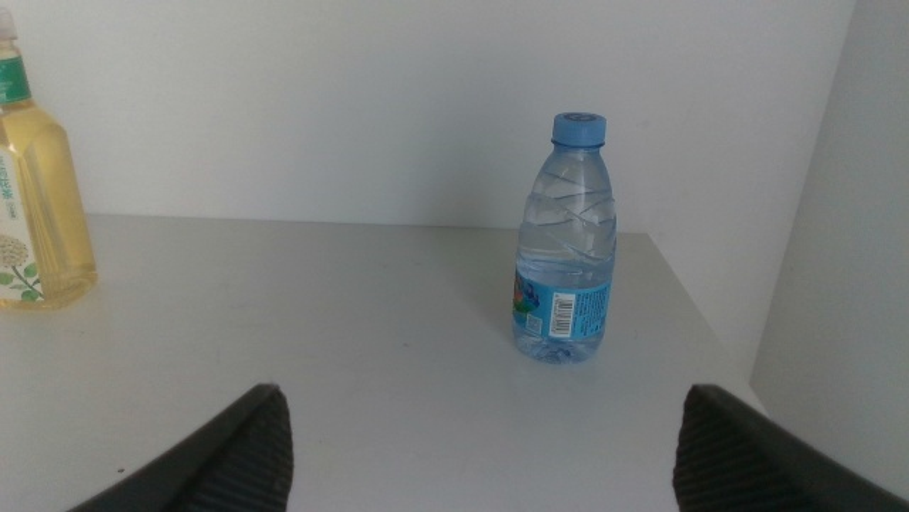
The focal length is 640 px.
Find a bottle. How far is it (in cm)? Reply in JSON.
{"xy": [565, 236], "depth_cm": 40.7}
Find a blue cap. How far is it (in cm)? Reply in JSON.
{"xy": [578, 128], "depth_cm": 38.4}
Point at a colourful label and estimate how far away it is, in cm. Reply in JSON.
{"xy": [560, 313], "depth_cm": 42.4}
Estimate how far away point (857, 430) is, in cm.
55.9
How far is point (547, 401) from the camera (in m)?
0.415
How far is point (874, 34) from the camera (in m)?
0.537
